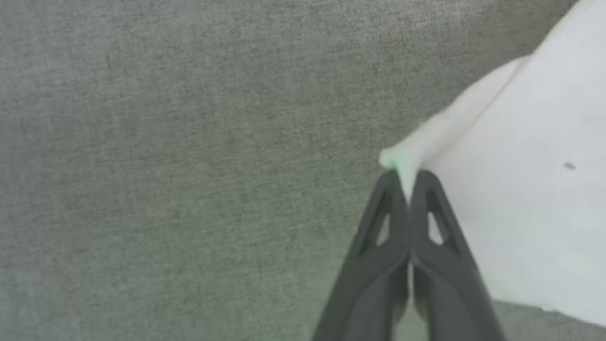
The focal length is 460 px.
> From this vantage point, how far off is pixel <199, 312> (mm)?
Roughly 173 millimetres.
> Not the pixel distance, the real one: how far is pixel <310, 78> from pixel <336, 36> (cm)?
Roughly 1.7 centimetres.
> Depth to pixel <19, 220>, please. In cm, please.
Roughly 19.0 centimetres.
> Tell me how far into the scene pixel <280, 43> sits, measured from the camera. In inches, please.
Roughly 6.4 inches.
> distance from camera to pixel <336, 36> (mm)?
Roughly 158 millimetres.
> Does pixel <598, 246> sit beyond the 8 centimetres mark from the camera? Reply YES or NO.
YES.
